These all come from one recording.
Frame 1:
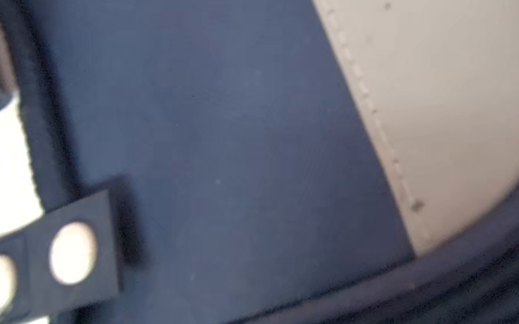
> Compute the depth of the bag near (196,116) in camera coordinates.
9.8 cm.
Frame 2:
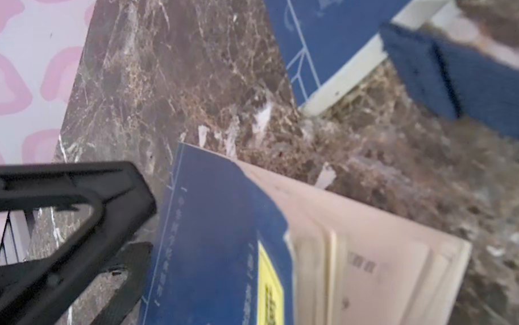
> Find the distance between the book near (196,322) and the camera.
14.2 cm.
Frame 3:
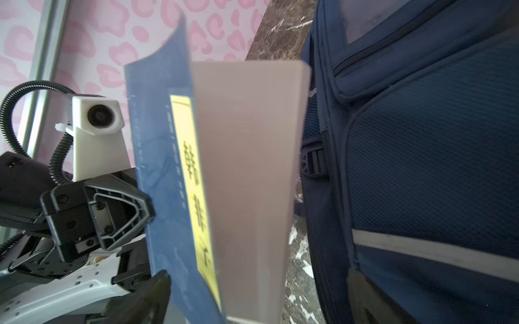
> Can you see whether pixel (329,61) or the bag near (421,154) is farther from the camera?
Pixel (329,61).
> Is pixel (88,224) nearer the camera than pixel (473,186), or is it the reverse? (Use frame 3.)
Pixel (473,186).
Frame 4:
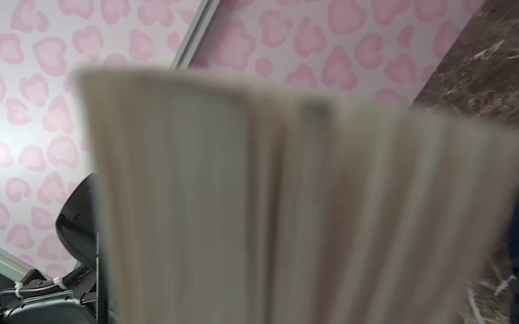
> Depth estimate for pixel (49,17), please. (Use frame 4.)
63.8 cm.
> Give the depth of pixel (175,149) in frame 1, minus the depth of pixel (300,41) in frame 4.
-57.9 cm.
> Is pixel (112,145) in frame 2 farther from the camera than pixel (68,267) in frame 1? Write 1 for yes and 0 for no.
1
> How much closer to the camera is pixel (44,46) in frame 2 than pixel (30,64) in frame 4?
25.7 cm.
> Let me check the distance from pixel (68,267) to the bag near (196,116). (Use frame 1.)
5.0 cm.
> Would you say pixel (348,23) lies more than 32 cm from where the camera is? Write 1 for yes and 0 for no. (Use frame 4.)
1
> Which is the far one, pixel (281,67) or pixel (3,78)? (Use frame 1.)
Pixel (3,78).
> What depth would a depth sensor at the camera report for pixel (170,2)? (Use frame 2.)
22.5 cm.
